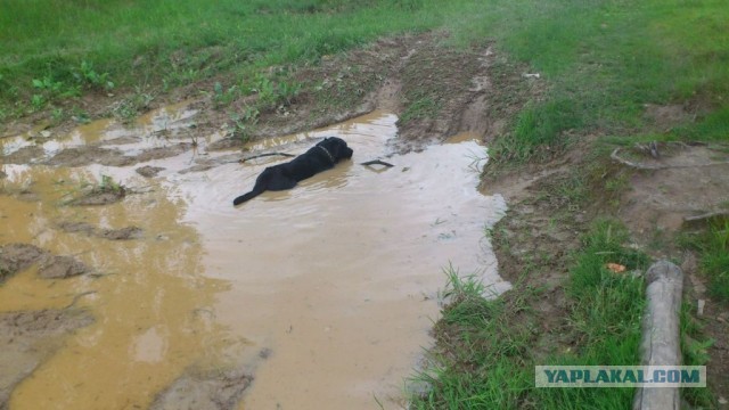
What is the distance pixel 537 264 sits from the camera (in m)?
4.37

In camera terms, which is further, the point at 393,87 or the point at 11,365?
the point at 393,87

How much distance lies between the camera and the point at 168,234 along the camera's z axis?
5.18m

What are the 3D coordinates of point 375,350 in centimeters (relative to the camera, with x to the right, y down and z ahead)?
(7, 87, 375)

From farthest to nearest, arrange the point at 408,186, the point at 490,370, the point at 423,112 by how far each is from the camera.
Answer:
the point at 423,112 > the point at 408,186 > the point at 490,370

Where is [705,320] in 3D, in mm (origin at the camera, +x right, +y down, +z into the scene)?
(1893, 642, 3459)

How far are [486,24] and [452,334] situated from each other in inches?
327

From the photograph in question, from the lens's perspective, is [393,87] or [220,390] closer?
[220,390]

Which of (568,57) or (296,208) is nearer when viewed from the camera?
(296,208)

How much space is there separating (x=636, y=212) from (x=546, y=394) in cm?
203

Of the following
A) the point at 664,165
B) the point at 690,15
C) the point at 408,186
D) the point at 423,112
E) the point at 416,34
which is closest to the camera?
the point at 664,165

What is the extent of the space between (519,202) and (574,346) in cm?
202

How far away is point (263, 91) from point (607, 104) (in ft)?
14.1

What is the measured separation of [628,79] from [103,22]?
9.22 metres

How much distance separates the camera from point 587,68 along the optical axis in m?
7.74

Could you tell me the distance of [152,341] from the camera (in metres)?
3.87

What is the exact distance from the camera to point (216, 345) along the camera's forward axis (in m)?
3.82

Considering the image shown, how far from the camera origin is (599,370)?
10.1ft

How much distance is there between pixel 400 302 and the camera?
4180mm

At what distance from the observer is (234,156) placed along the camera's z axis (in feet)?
22.7

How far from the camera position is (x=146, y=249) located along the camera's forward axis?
4.97 m

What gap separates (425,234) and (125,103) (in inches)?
220

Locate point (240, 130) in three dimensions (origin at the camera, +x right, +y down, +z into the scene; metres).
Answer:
(-1.47, -0.89, 7.39)
